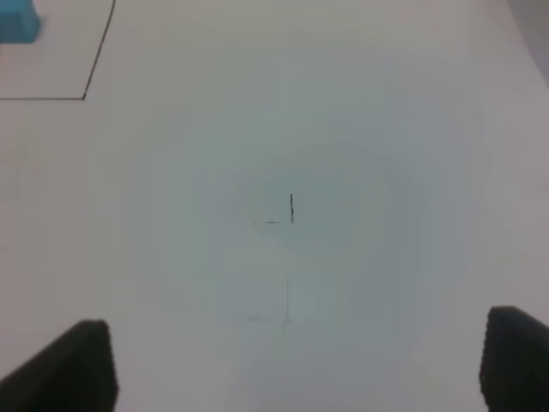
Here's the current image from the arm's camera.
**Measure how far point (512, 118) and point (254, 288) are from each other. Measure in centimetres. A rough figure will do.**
31

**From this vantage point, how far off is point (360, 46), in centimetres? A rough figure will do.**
58

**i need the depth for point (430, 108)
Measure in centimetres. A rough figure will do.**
51

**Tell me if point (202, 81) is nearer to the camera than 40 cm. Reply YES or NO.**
NO

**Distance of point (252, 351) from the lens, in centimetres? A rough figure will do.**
35

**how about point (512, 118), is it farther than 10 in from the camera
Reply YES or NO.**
YES

